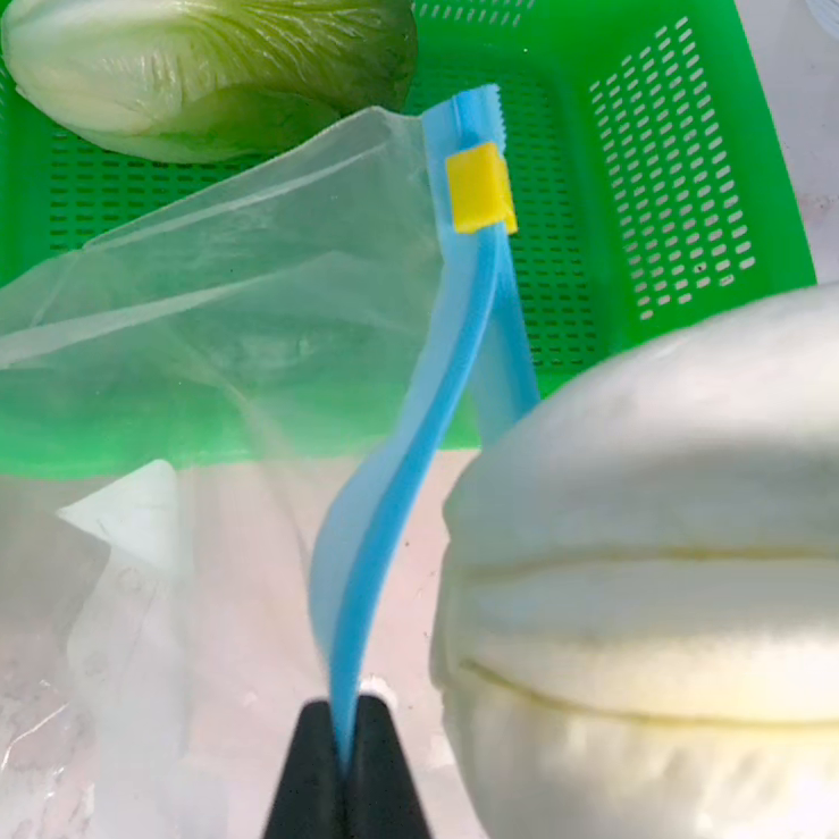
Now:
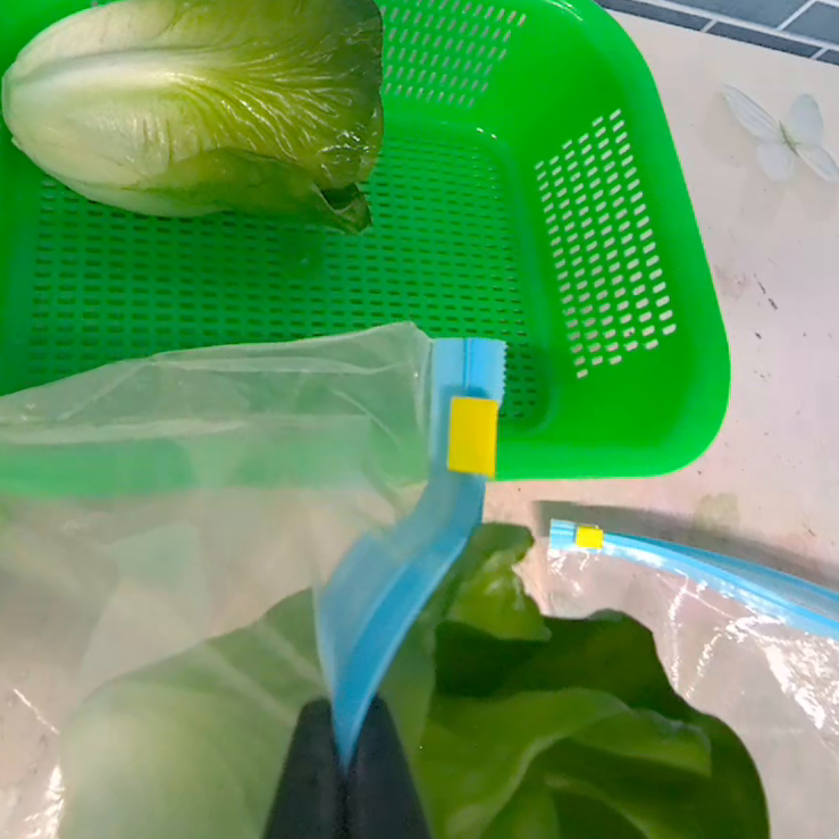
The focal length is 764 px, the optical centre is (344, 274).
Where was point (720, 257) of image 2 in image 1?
[798, 179]
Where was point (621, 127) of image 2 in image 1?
[688, 36]
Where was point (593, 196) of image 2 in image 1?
[656, 117]
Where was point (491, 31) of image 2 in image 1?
out of view
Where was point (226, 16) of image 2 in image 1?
out of view
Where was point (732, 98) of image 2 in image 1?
out of view
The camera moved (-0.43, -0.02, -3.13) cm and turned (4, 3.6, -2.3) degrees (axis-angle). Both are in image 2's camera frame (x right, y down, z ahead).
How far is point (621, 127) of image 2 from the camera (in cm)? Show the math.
In image 1: (688, 36)
Lens distortion: small, but non-square pixels can throw off triangulation
Depth ≈ 41.1 cm
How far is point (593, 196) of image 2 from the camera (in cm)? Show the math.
In image 1: (656, 117)
Lens distortion: small, but non-square pixels can throw off triangulation
Depth ≈ 42.4 cm
